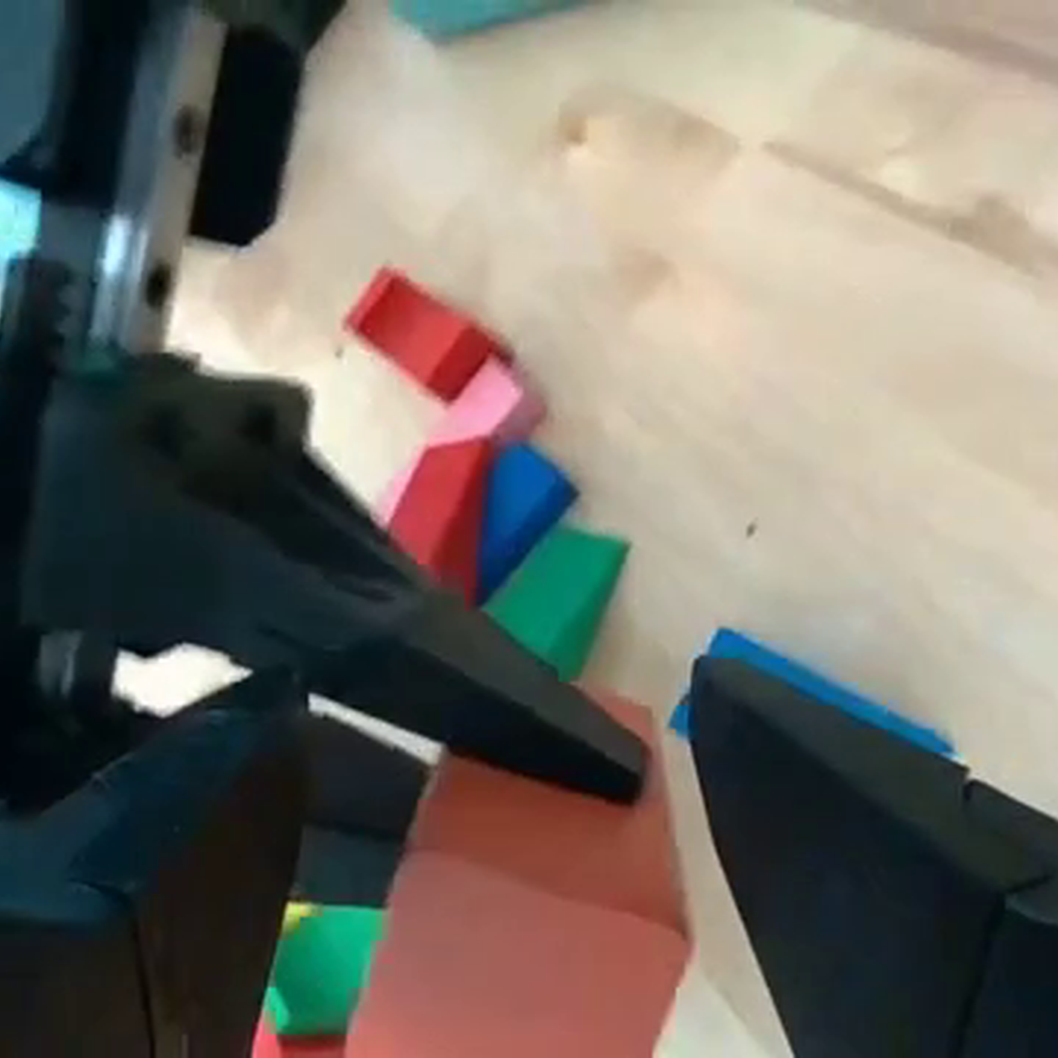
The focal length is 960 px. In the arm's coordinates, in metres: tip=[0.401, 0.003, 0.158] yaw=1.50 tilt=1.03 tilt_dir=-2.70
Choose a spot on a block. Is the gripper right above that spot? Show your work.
Block: pixel (539, 912)
Where the gripper would land: (531, 712)
Gap right in the picture ~ 0.005 m
Gap up in the picture ~ -0.024 m
Picture right, in the arm's axes = (cos(yaw), sin(yaw)) = (cos(1.50), sin(1.50)) = (0.071, 0.997)
Picture up, in the arm's axes = (-sin(yaw), cos(yaw)) = (-0.997, 0.071)
Move = gap right * picture right + gap up * picture up = 0.005 * (0.071, 0.997) + (-0.024) * (-0.997, 0.071) = (0.024, 0.003) m
Target = tip + move = (0.401, 0.003) + (0.024, 0.003) = (0.425, 0.006) m
Distance to move = sqrt(0.024**2 + 0.003**2) = 0.024 m
Lined up (within 0.02 m)? 0.024 >= 0.02, so no
